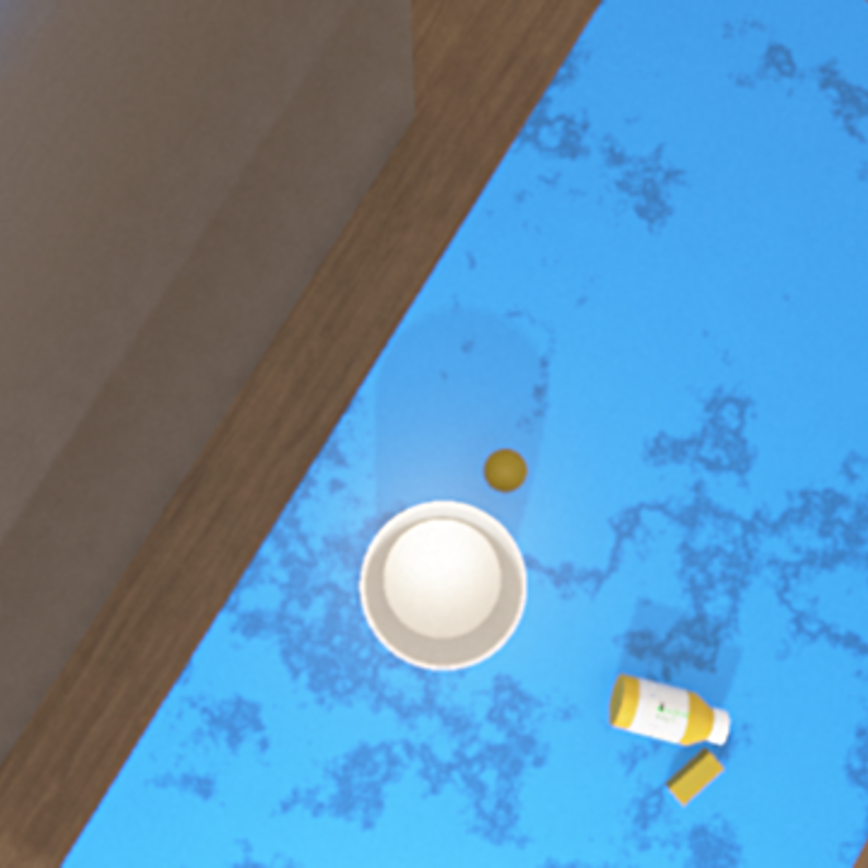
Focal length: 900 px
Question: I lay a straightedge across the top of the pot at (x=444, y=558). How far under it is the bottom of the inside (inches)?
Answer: 3.2

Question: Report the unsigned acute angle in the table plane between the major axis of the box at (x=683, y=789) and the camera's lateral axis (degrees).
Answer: 41

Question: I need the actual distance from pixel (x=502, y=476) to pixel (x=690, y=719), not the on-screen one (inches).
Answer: 11.0

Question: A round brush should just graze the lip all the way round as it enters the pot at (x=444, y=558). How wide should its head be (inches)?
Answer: 5.5

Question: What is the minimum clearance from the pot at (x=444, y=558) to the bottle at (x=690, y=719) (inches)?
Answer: 4.8

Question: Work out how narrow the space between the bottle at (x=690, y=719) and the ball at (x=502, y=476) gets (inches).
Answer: 7.8

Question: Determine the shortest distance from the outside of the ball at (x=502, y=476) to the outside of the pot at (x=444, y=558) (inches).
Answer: 1.3

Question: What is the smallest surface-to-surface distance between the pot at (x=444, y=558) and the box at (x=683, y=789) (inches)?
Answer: 8.7

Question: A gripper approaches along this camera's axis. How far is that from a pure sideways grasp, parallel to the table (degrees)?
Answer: 85

